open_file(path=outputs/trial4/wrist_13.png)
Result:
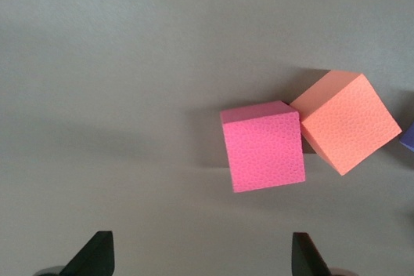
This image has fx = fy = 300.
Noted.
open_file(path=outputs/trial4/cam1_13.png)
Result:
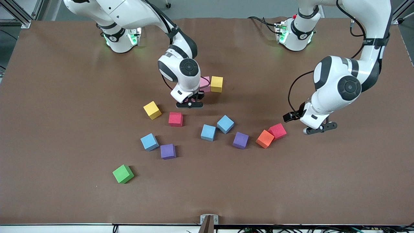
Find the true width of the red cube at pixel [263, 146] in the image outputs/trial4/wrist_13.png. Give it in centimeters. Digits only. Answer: 6.1
